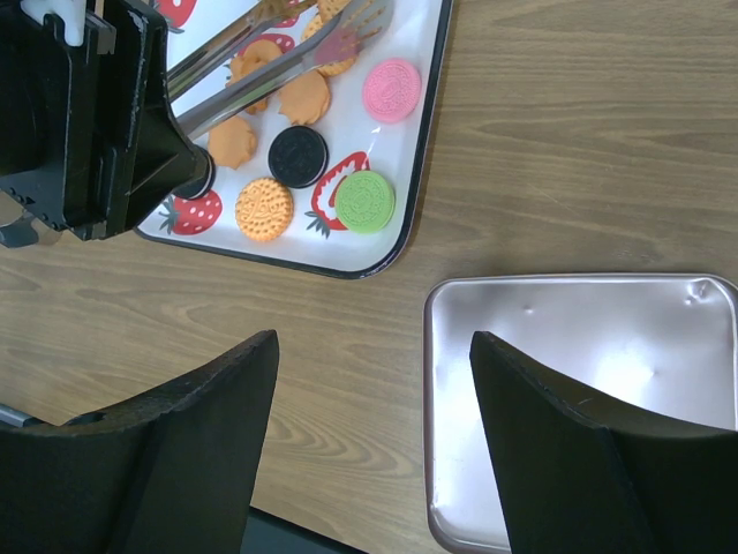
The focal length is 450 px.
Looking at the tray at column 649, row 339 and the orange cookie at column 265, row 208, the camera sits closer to the tray.
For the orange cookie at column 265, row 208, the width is 4.8cm.
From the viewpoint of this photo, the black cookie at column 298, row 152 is 33.7cm away.
